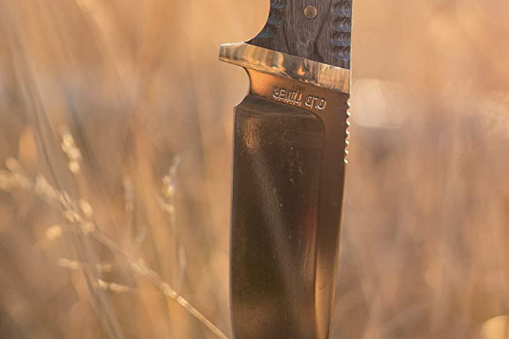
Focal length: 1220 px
> How far apart, point to point, are the knife bolster located at (286,67) and the stainless steel blade located at (286,233)?
Options: 2.0 inches | 1.2 inches
2.0 inches
> Quick sanity check: the stainless steel blade located at (286,233) more than 7.5 inches out from the camera?
Options: Yes | No
Yes
> what depth is the knife located at (292,58) at
Options: 6.8 inches | 31.3 inches | 3.1 inches | 14.6 inches
14.6 inches
> Could you estimate how far the knife bolster located at (286,67) is from the camera?
Options: 24.1 inches | 14.6 inches
14.6 inches
